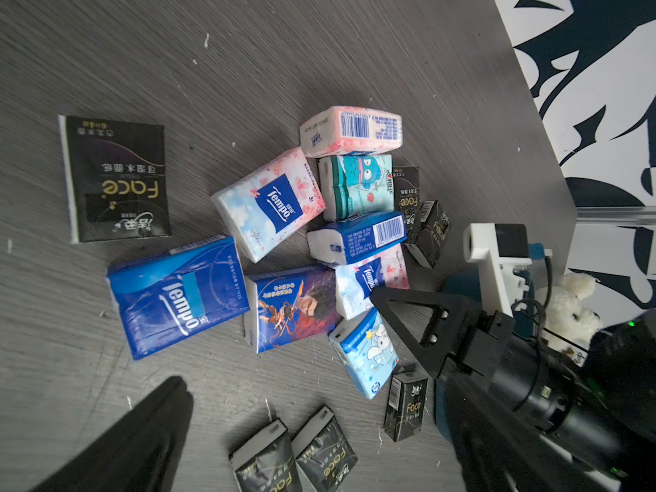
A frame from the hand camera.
The distance between the lens and point [14, 321] is 13.9 centimetres.
From the camera's viewpoint, the closer of point [267, 294] and point [135, 308] is point [135, 308].
Measured from the camera, the farther of point [133, 94] and point [462, 106] is point [462, 106].
The camera sees point [141, 170] at a depth of 14.9 centimetres.
The camera is separated from point [532, 350] by 22.7 centimetres.
The Euclidean distance from point [133, 94] to point [141, 170] measures 5.2 centimetres.
Measured in 3D, the distance from point [532, 350] to point [462, 106] is 30.7 centimetres.
